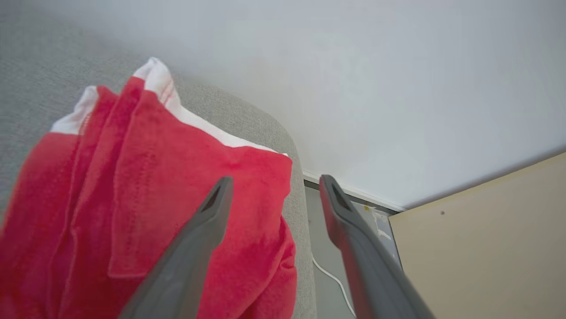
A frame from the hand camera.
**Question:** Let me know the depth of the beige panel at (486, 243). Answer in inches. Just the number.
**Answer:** 25.2

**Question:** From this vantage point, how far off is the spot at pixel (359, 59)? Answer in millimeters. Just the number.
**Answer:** 371

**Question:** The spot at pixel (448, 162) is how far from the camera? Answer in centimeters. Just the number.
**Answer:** 61.2

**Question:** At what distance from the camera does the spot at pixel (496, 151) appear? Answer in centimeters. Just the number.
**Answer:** 57.5

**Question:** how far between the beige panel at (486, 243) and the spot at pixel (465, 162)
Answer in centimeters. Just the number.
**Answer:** 26.5

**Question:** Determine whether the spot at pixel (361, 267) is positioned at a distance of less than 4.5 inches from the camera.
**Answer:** yes

